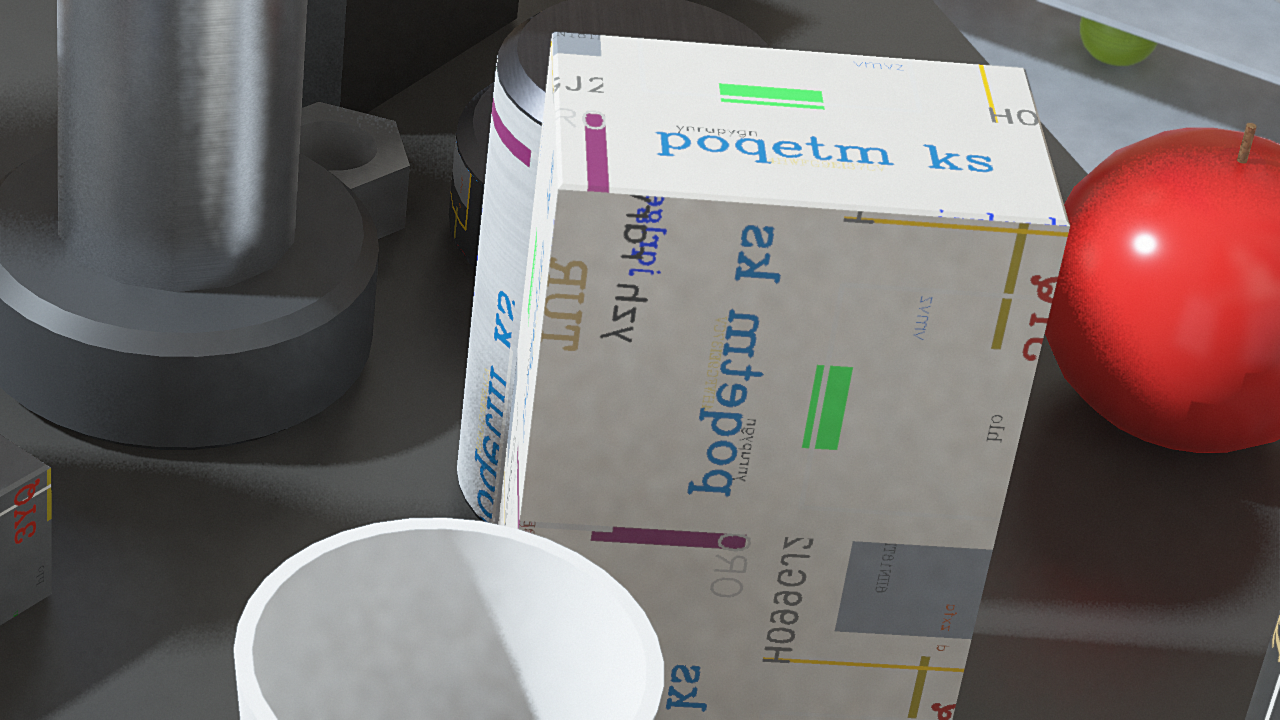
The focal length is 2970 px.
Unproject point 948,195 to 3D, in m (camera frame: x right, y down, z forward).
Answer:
(0.058, -0.031, 0.560)

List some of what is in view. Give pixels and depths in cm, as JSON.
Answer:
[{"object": "box", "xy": [783, 359], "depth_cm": 57.4}]

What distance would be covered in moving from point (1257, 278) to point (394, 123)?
0.785ft

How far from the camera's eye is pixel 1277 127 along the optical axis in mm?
2382

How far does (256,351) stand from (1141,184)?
0.22 metres

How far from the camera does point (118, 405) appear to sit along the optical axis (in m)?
0.70

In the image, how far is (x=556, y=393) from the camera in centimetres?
57.6

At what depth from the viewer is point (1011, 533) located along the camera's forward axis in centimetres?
72.6

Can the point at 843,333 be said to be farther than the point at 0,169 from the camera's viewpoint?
No

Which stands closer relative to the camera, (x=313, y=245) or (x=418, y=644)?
(x=418, y=644)

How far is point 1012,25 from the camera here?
8.099ft

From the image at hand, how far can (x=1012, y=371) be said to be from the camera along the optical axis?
57.8 cm

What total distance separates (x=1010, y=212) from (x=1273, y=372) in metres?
0.18

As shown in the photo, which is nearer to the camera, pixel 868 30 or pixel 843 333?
pixel 843 333

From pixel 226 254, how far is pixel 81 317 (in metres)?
0.04

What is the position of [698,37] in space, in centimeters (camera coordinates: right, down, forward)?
(1.3, -7.2, 65.9)

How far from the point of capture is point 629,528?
597 millimetres

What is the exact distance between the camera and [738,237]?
0.56 meters
